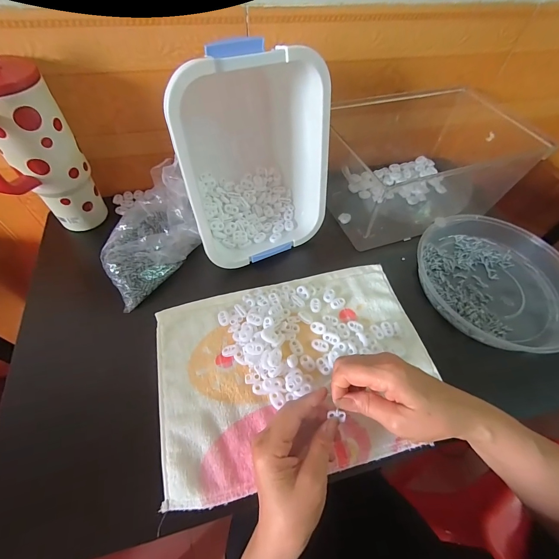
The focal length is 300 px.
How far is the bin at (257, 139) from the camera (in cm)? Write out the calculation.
Endpoints: (245, 37), (245, 266)
True span ~ 32.2 cm
Span in pixels = 266 - 37 = 229 px
Distance = focal length * true span / span in pixels = 300 * 32.2 / 229 = 42.2 cm
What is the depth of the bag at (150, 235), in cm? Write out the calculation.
Endpoints: (175, 158), (127, 312)
True span ~ 22.0 cm
Span in pixels = sqrt((175 - 127)**2 + (312 - 158)**2) = 161 px
Distance = focal length * true span / span in pixels = 300 * 22.0 / 161 = 41.0 cm
